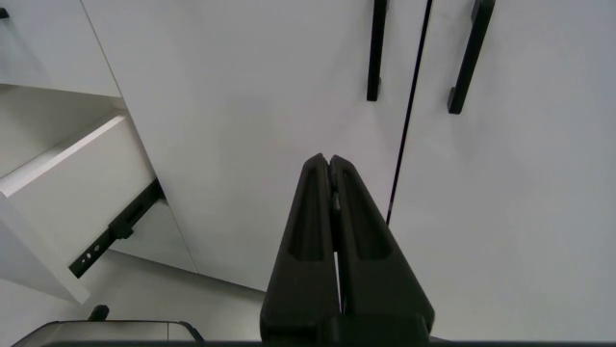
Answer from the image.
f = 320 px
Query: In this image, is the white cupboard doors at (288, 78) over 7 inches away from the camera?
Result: Yes.
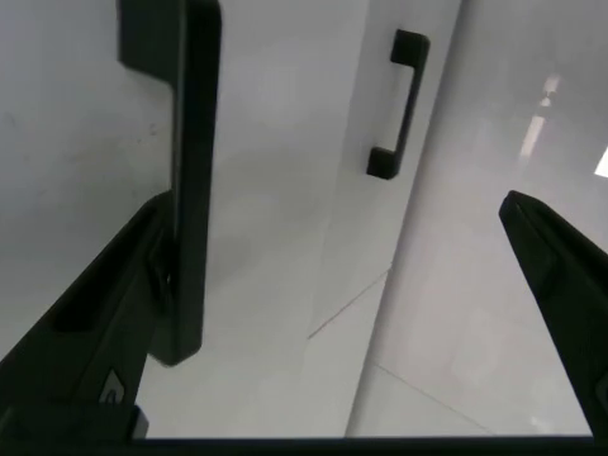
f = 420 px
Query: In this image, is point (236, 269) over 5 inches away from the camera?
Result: Yes.
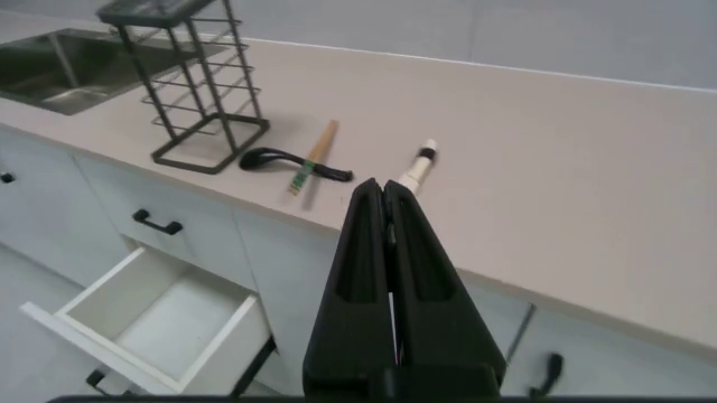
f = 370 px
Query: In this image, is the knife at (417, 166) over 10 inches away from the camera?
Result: Yes.
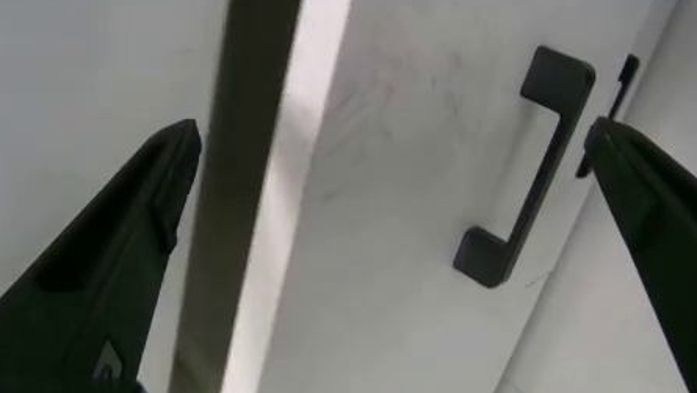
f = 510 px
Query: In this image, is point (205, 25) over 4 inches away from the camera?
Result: Yes.
